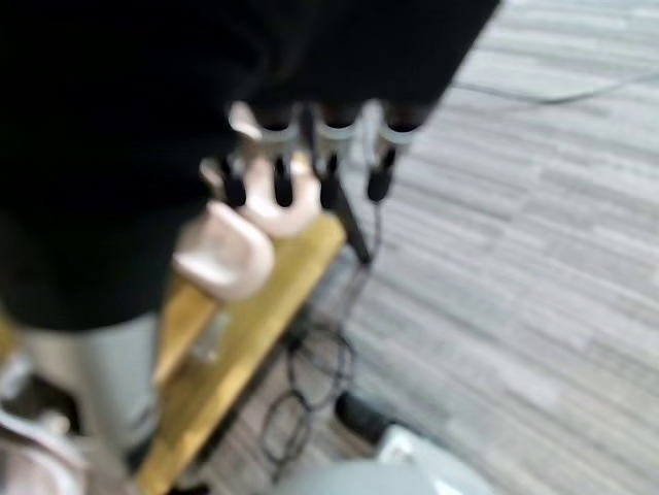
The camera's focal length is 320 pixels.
**In three-dimensional space, how far apart are the surface at (32, 293) and the surface at (222, 334)? A rough figure will do.**
~509 mm

**Please tell me the depth of the surface at (222, 334) as seen from the camera. A rough figure will do.**
~596 mm

**What is the distance between the camera and the surface at (360, 83)? A rough figure will do.**
~105 mm

**Is the surface at (615, 237) more distant from the camera than 300 mm?**
yes

**Can you tell if the surface at (503, 367) is more than 300 mm away from the camera?**
yes

